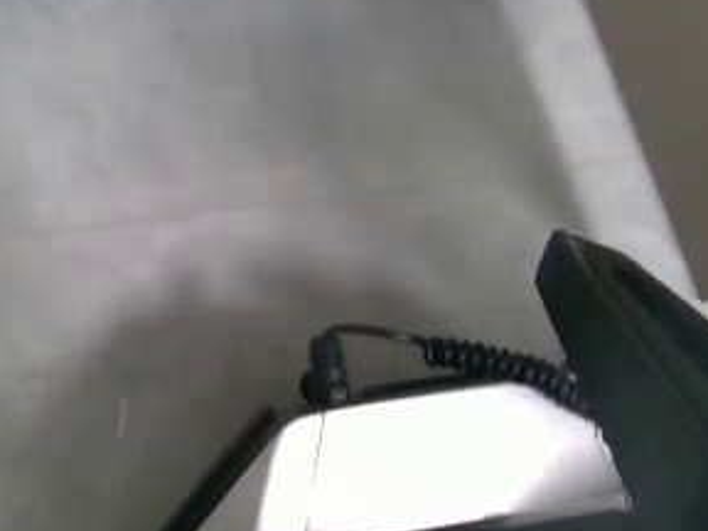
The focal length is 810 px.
1. need distance the spot at pixel 485,30 to the spot at pixel 50,335
Give it in cm.
Approx. 52.5 cm.
2. Determine whether the spot at pixel 485,30 is positioned at a distance of less than 42 cm from the camera.
Nope.
3. farther from camera: the spot at pixel 365,190 than the spot at pixel 699,43?
Yep.
4. Report the depth value at the spot at pixel 333,102. Give it in cm.
Approx. 80.1 cm.
5. Between the spot at pixel 699,43 and the spot at pixel 170,362, how far is it in cm?
Approx. 48.8 cm.
6. What's the depth of the spot at pixel 50,335 in this frame in cm?
Approx. 70.6 cm.
7. what is distance of the spot at pixel 170,362 to the camera
Give it in cm.
Approx. 73.7 cm.
8. what depth is the spot at pixel 57,111 at
Give it in cm.
Approx. 72.2 cm.
